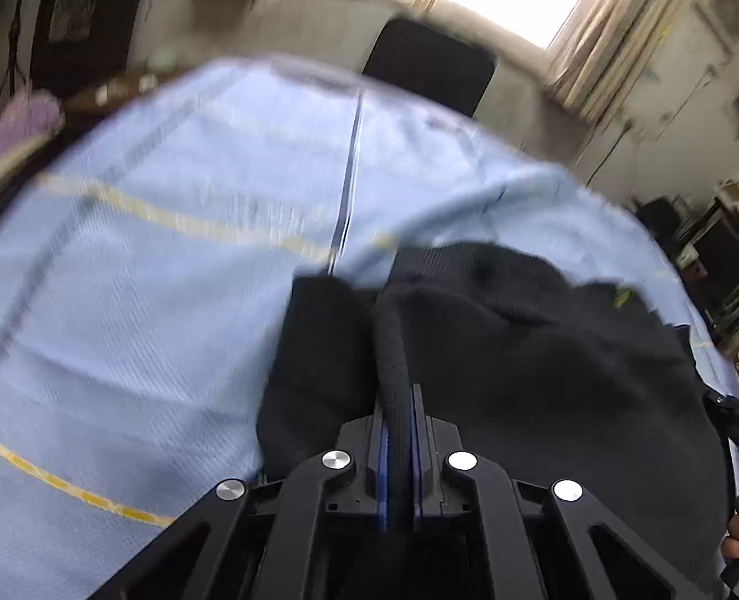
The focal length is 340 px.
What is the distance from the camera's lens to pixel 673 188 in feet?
3.645

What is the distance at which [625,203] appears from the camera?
124.5cm

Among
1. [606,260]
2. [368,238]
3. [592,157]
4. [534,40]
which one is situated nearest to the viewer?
[368,238]

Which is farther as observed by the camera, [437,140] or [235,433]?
[437,140]

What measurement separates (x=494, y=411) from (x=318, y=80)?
18.89 inches

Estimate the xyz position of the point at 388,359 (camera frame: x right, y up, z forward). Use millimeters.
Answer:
(7, -21, 121)

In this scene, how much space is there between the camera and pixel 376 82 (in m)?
1.008

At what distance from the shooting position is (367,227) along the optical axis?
233 millimetres

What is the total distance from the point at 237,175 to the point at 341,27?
1.100 m

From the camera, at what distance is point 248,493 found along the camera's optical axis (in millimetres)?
64

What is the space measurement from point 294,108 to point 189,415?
330 mm

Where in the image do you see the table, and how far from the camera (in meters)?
[148, 318], 0.139 meters

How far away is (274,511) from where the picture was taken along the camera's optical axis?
0.065 m

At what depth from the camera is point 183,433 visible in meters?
0.115

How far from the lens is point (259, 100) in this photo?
314mm

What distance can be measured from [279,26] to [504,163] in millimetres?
1072

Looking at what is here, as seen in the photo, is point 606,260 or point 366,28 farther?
point 366,28

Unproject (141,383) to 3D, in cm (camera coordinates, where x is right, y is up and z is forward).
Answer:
(-10.0, -3.5, 12.0)
